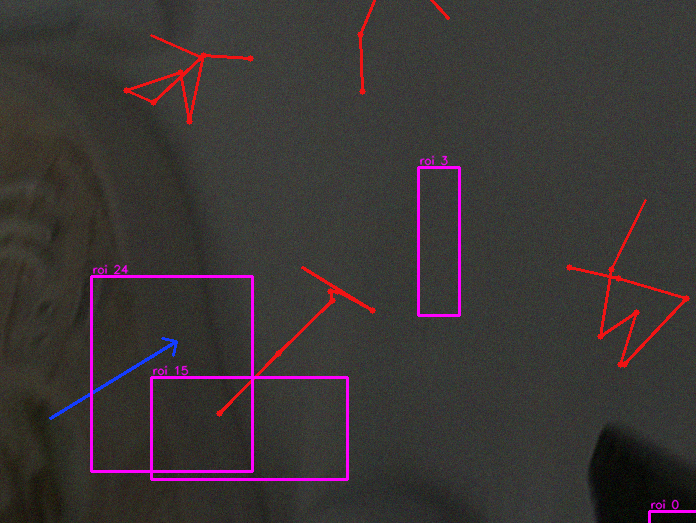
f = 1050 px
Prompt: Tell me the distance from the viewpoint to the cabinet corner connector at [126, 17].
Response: 42.4 cm.

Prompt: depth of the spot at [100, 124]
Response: 39.9 cm.

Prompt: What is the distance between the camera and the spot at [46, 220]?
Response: 37.4 cm.

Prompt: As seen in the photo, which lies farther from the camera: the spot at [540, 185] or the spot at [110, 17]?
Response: The spot at [110, 17].

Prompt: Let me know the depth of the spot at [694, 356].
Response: 31.9 cm.

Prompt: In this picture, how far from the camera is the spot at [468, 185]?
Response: 36.6 cm.

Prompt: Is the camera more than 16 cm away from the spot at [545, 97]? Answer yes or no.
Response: Yes.

